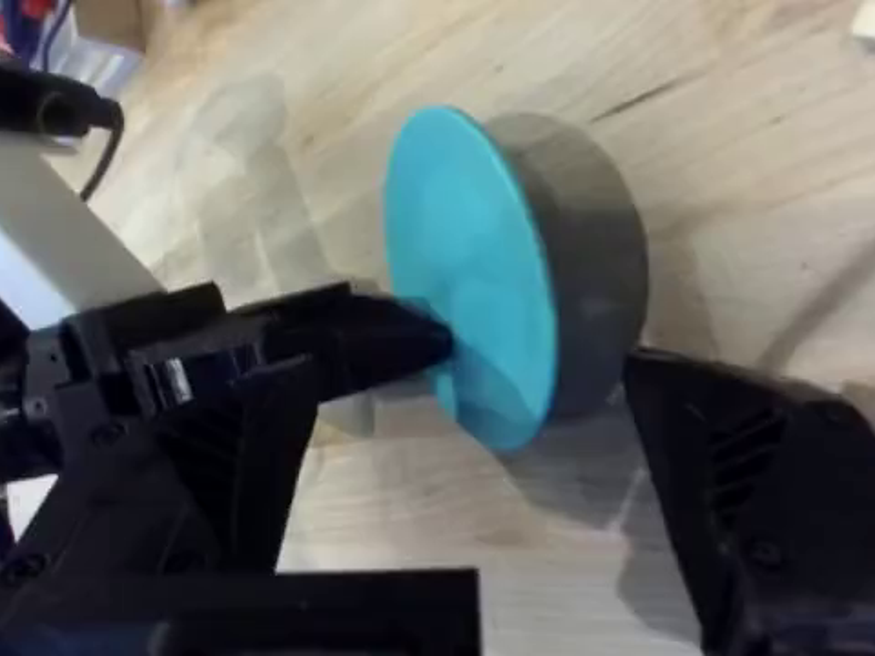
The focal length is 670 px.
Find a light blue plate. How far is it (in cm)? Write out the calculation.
Pixel: (465, 246)
Endpoints: (414, 114), (530, 439)
Size in the image = √((530 − 414)² + (439 − 114)²) = 345 px
Real size ≈ 11.1 cm
Distance from the camera = focal length × real size ÷ size in the image = 670 × 11.1 ÷ 345 = 21.6 cm
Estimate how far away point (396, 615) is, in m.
0.10
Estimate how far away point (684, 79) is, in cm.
19.5
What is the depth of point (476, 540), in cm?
25.6
